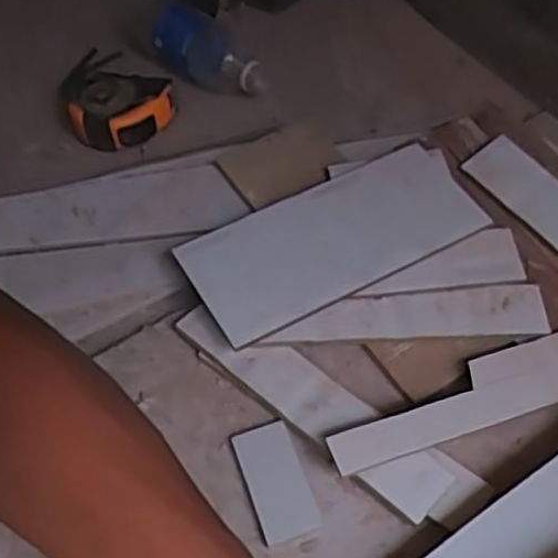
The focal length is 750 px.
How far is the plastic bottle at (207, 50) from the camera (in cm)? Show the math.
Opposite edges: (152, 22), (263, 87)
Real size ≈ 13.0 cm
Size in the image = √((263 − 152)² + (87 − 22)²) = 129 px
Distance from the camera = focal length × real size / size in the image = 750 × 13.0 / 129 = 75.6 cm
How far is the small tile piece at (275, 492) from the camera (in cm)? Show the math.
Opposite edges: (256, 427), (296, 541)
Real size ≈ 8.8 cm
Size in the image = √((296 − 256)² + (541 − 427)²) = 121 px
Distance from the camera = focal length × real size / size in the image = 750 × 8.8 / 121 = 54.5 cm
